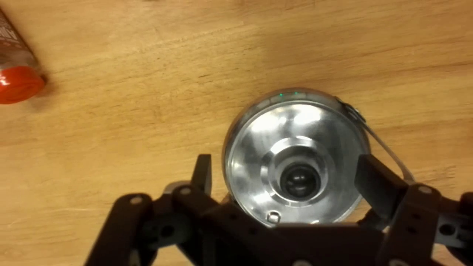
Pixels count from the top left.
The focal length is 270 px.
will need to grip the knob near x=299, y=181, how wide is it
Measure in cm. 2.4
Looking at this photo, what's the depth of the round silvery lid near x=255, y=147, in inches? 7.1
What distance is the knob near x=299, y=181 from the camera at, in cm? 16.8
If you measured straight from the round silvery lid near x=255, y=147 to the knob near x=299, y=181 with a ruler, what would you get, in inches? 1.4
